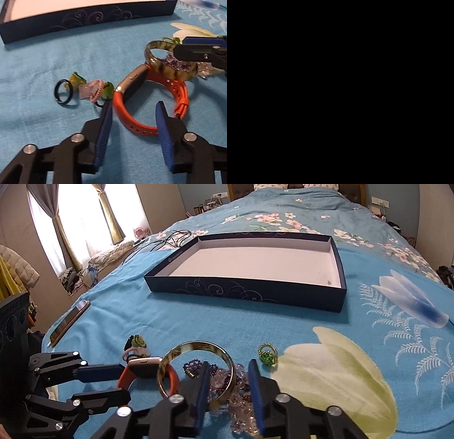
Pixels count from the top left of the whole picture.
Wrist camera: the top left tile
> Looking at this photo, is the spot at <195, 29> or the spot at <51, 39> farther from where the picture was taken?
1: the spot at <195, 29>
2: the spot at <51, 39>
1
> Roughly how far is the spot at <9, 159> from the bed at <105, 49> in the actual scene?
1: 256 mm
2: 160 mm
2
> From the camera's viewpoint, is the bed at <105, 49> closer in than the spot at <10, 125>?
1: No
2: Yes
1
> Is the spot at <9, 159> further away from the camera than the spot at <45, 72>?
1: Yes
2: No
2
